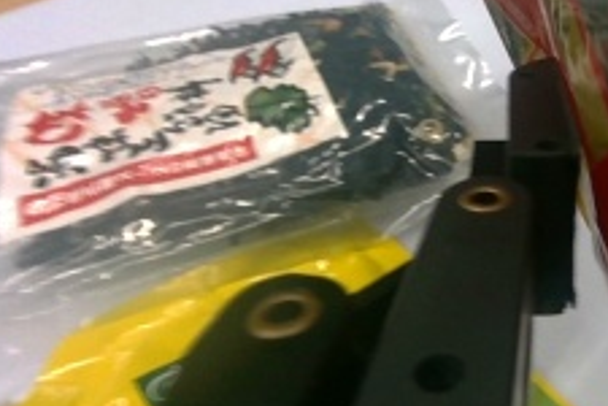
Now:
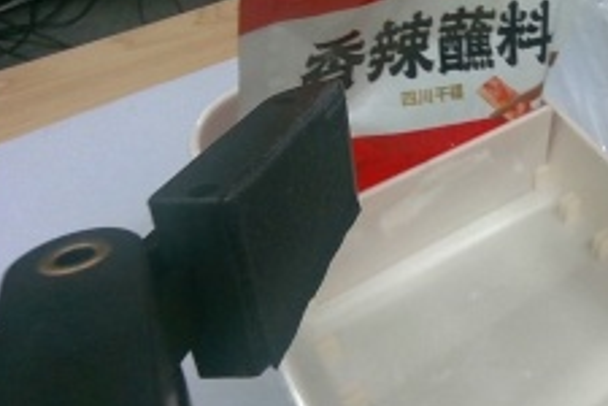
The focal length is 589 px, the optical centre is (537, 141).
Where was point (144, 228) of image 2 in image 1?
out of view
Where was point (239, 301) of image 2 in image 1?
on the gripper
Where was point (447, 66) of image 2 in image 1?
out of view
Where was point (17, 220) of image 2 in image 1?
out of view
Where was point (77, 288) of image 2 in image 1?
on the gripper
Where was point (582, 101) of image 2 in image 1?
out of view
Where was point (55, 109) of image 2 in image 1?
out of view
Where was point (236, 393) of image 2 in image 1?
out of view
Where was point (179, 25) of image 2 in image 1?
out of view
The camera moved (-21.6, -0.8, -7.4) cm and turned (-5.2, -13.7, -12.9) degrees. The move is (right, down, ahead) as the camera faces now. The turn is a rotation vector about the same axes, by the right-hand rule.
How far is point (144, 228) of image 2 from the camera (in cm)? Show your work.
Match in image 1: out of view, so can't triangulate
Estimated depth: about 27.7 cm
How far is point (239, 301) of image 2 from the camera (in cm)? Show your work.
Match in image 1: it moves with the camera, so can't triangulate
Estimated depth: about 6.9 cm
